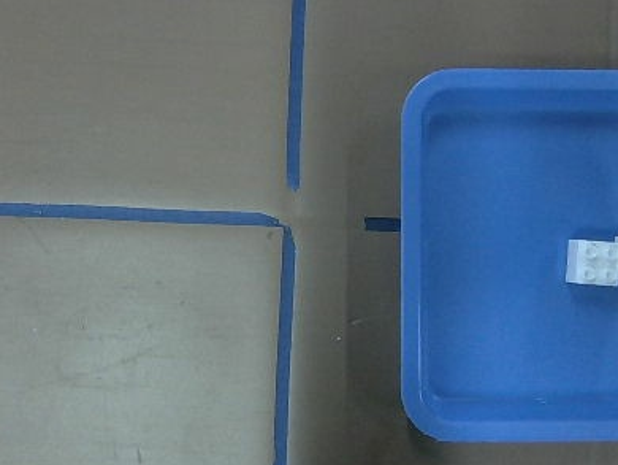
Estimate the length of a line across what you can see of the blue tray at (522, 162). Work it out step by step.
True span ~ 26.3 cm
Edge pixels: (597, 72), (601, 438)
Apparent span = sqrt((601 - 597)**2 + (438 - 72)**2) = 366 px
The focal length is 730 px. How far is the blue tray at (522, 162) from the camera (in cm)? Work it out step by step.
Distance = focal length * true span / apparent span = 730 * 26.3 / 366 = 52.5 cm
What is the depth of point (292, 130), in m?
0.56
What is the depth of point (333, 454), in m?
0.55
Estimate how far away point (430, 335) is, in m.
0.56
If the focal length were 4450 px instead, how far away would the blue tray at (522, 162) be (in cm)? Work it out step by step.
Distance = focal length * true span / apparent span = 4450 * 26.3 / 366 = 319.8 cm
